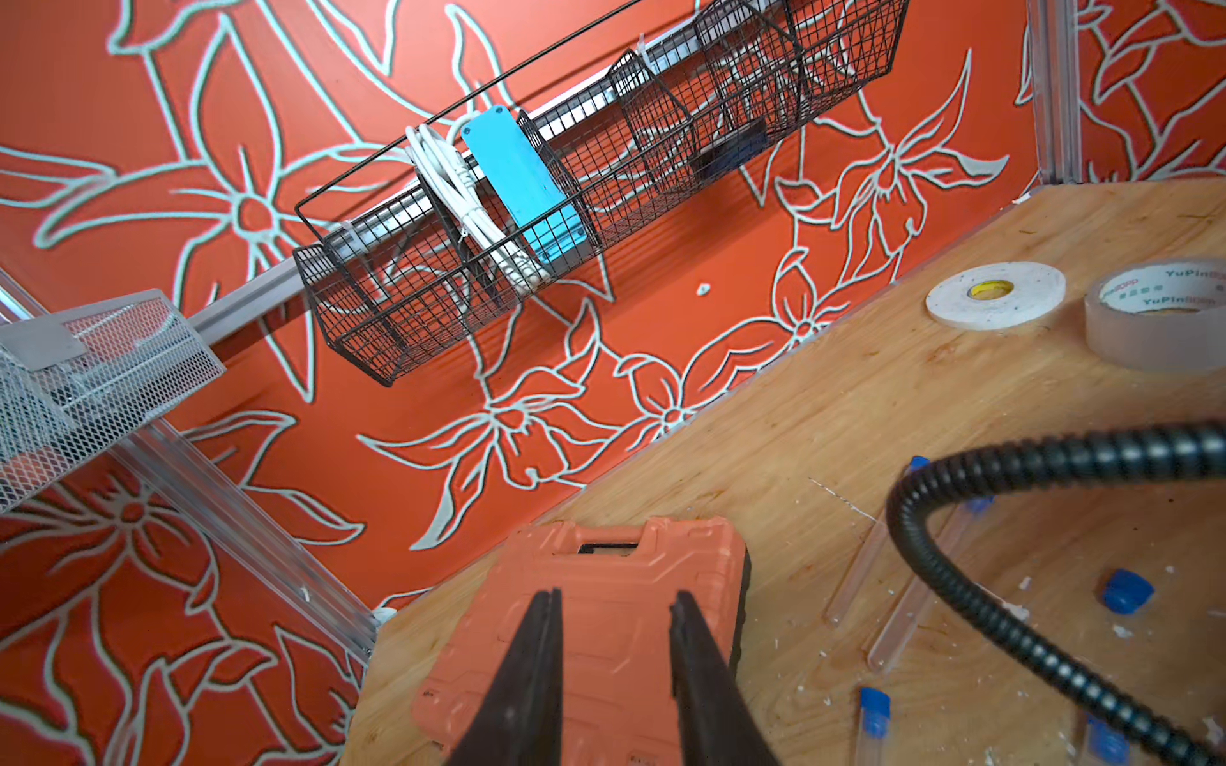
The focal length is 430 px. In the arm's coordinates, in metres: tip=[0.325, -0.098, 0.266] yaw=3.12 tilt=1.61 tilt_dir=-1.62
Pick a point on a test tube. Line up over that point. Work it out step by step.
Test tube: pixel (836, 610)
Spot straight below the gripper: below the image
Offset right in the image ≈ 0.050 m
Offset up in the image ≈ 0.155 m
Image right, in the arm's axes = (cos(yaw), sin(yaw)) = (cos(3.12), sin(3.12)) = (-1.000, 0.022)
Image up, in the arm's axes = (-sin(yaw), cos(yaw)) = (-0.022, -1.000)
Move = offset right × image right + offset up × image up = 0.050 × (-1.000, 0.022) + 0.155 × (-0.022, -1.000) = (-0.053, -0.154) m
New position = tip + move = (0.325, -0.098) + (-0.053, -0.154) = (0.272, -0.252) m
Length of the move = √((-0.053)² + (-0.154)²) = 0.163 m
Lined up to begin with (within 0.02 m)? 0.163 ≥ 0.02, so no
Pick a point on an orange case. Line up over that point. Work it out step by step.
Orange case: pixel (619, 592)
Spot straight below the gripper: below the image
Offset right in the image ≈ -0.100 m
Offset up in the image ≈ 0.187 m
Image right, in the arm's axes = (cos(yaw), sin(yaw)) = (cos(3.12), sin(3.12)) = (-1.000, 0.022)
Image up, in the arm's axes = (-sin(yaw), cos(yaw)) = (-0.022, -1.000)
Move = offset right × image right + offset up × image up = -0.100 × (-1.000, 0.022) + 0.187 × (-0.022, -1.000) = (0.096, -0.189) m
New position = tip + move = (0.325, -0.098) + (0.096, -0.189) = (0.421, -0.287) m
Length of the move = √(0.096² + (-0.189)²) = 0.212 m
Lined up to begin with (within 0.02 m)? 0.212 ≥ 0.02, so no
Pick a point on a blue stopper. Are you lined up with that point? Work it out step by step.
Blue stopper: pixel (1126, 594)
Spot straight below the gripper: below the image
Offset right in the image ≈ 0.196 m
Offset up in the image ≈ 0.105 m
Image right, in the arm's axes = (cos(yaw), sin(yaw)) = (cos(3.12), sin(3.12)) = (-1.000, 0.022)
Image up, in the arm's axes = (-sin(yaw), cos(yaw)) = (-0.022, -1.000)
Move = offset right × image right + offset up × image up = 0.196 × (-1.000, 0.022) + 0.105 × (-0.022, -1.000) = (-0.198, -0.101) m
New position = tip + move = (0.325, -0.098) + (-0.198, -0.101) = (0.127, -0.199) m
Length of the move = √((-0.198)² + (-0.101)²) = 0.222 m
Lined up (within 0.02 m)? 0.222 ≥ 0.02, so no
